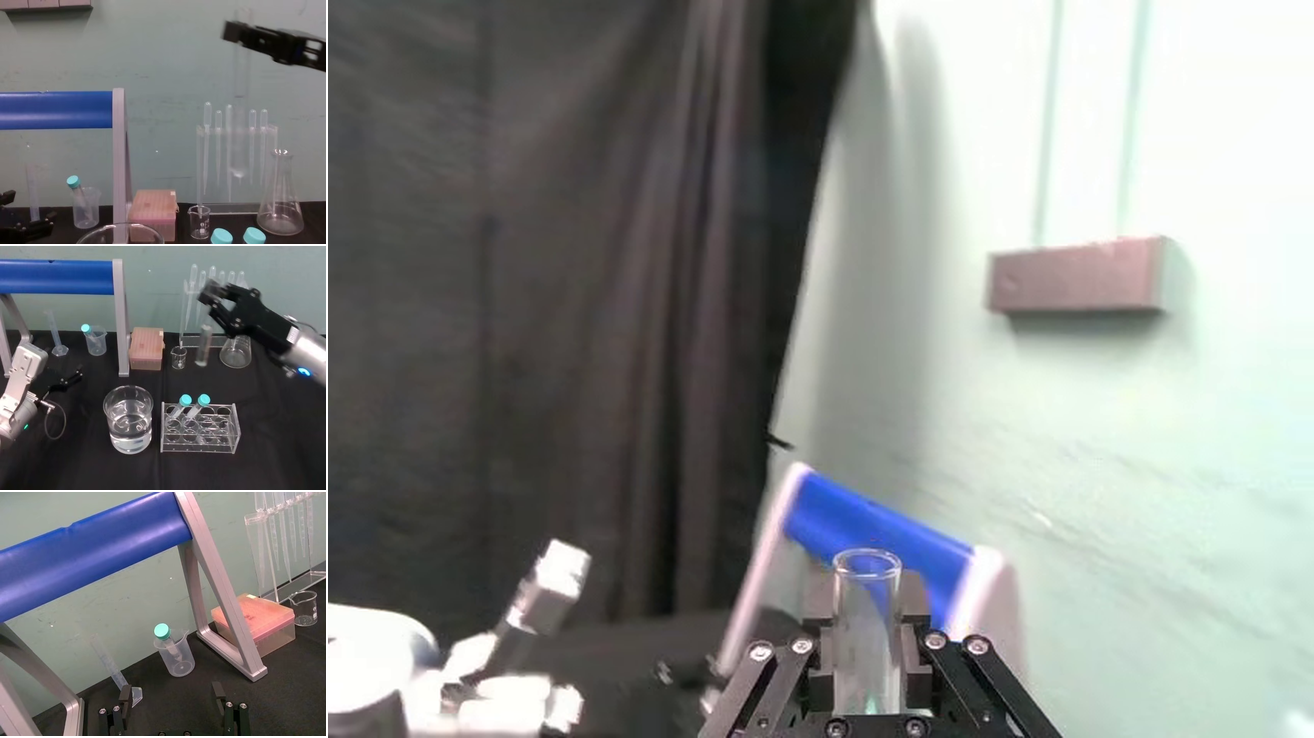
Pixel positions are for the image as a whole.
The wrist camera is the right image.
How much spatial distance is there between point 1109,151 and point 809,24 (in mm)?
742

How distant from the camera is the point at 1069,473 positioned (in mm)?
814

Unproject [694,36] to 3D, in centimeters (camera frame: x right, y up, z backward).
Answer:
(-25.4, 65.5, -114.7)

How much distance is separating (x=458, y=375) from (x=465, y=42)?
24.10 inches

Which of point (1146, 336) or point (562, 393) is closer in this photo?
point (1146, 336)

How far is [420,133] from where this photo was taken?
1.082 m

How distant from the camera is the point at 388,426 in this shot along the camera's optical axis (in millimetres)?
1115

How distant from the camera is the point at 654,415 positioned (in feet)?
3.633

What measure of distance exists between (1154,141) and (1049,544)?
53.7 centimetres

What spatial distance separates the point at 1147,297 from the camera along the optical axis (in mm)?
687

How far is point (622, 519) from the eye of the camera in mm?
1190

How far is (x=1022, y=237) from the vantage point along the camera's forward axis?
0.907 meters

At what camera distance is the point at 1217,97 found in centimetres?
67.2

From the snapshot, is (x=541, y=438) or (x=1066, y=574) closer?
(x=1066, y=574)

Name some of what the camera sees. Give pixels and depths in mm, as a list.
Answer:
- tube (865, 623): 151 mm

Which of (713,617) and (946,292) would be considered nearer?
(713,617)

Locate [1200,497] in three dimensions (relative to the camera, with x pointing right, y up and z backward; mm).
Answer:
(413, -132, -666)

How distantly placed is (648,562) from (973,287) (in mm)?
759
